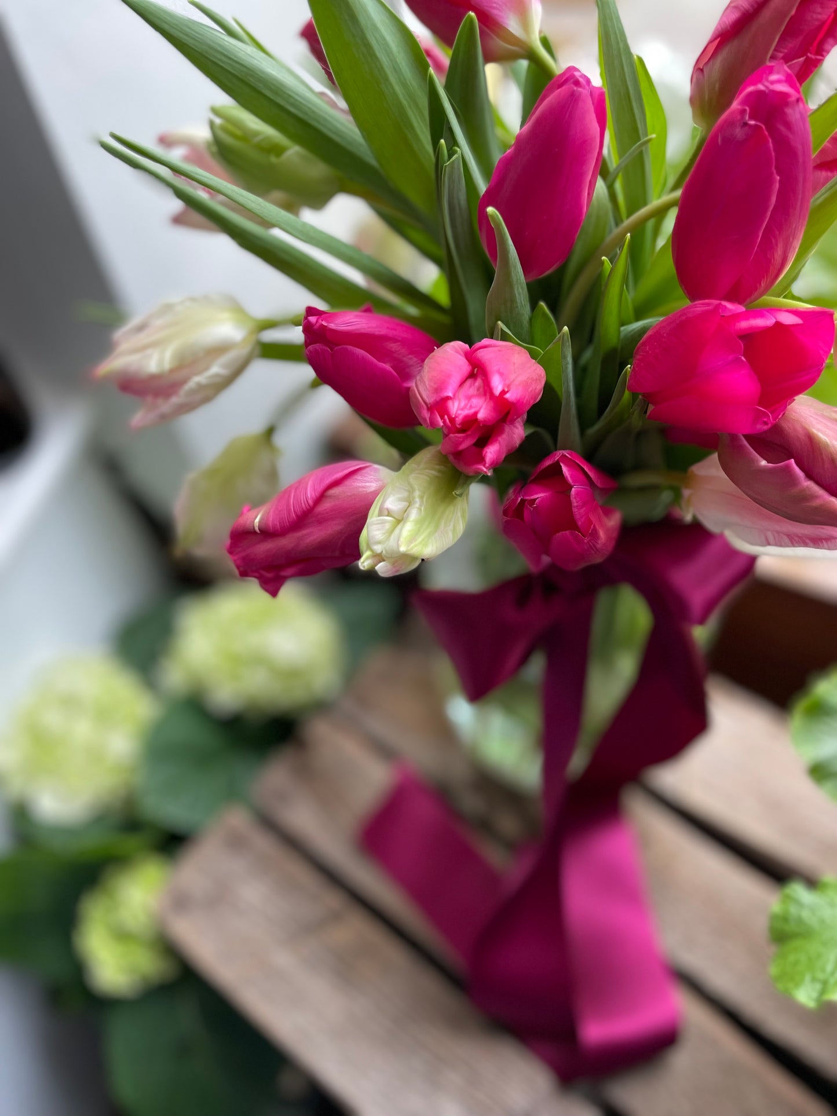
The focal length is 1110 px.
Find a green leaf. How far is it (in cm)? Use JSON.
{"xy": [290, 227], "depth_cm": 34.0}
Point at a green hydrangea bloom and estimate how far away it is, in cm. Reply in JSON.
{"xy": [256, 651], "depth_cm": 66.2}
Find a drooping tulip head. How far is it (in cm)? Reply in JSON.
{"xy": [748, 193], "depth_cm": 28.6}
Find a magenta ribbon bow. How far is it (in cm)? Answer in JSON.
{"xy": [584, 849], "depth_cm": 51.4}
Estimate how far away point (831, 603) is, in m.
0.628
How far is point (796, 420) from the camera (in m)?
0.301
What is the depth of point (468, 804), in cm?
59.5
